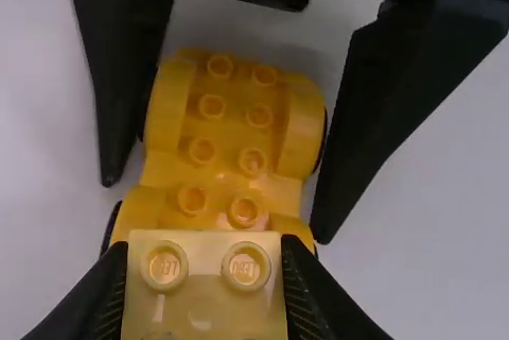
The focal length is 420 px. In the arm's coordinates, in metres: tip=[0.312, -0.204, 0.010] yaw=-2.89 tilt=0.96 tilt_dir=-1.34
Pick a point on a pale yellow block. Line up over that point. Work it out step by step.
Pale yellow block: pixel (205, 305)
Where the gripper would land: (205, 261)
Error right in the picture ~ -0.001 m
Error up in the picture ~ -0.010 m
Picture right, in the arm's axes = (cos(yaw), sin(yaw)) = (cos(-2.89), sin(-2.89)) = (-0.969, -0.249)
Picture up, in the arm's axes = (-sin(yaw), cos(yaw)) = (0.249, -0.969)
Move = error right * picture right + error up * picture up = -0.001 * (-0.969, -0.249) + (-0.010) * (0.249, -0.969) = (-0.002, 0.010) m
New position = tip + move = (0.312, -0.204) + (-0.002, 0.010) = (0.310, -0.194) m
Distance to move = sqrt((-0.002)**2 + 0.010**2) = 0.010 m
Already lined up (within 0.02 m)? 0.010 < 0.02, so yes
